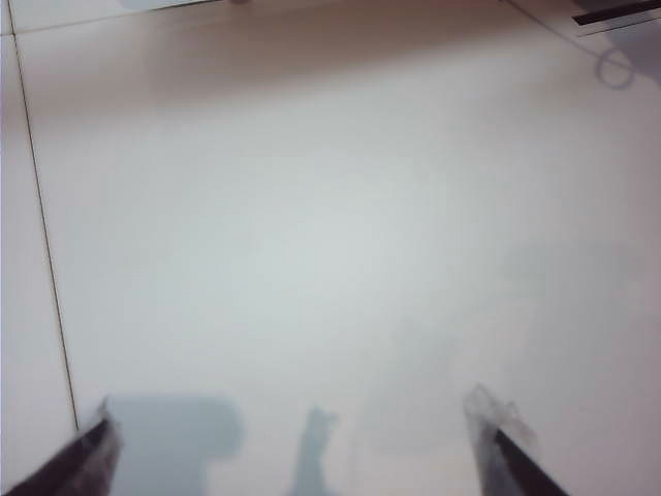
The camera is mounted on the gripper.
Query: How far is the surface at (243, 116) located from the surface at (439, 424)?
a) 10.8 in
b) 18.3 in
c) 6.4 in
Result: a
Query: The surface at (439, 424) vs the surface at (404, 50), which is nearer the lens?
a) the surface at (404, 50)
b) the surface at (439, 424)
Result: b
Query: I want to know how far the surface at (628, 219) is from the camera.
a) 14.5 in
b) 30.6 in
Result: a
